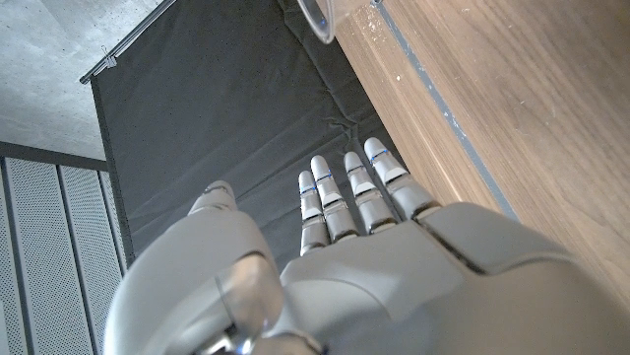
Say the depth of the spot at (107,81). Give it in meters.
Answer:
about 0.851m
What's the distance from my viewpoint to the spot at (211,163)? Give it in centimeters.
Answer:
about 66.3cm
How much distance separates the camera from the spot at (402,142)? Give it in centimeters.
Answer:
about 47.5cm
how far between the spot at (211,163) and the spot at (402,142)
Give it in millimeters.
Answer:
about 534mm
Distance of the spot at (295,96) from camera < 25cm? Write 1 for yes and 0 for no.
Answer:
0
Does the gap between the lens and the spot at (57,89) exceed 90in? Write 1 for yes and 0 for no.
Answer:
0
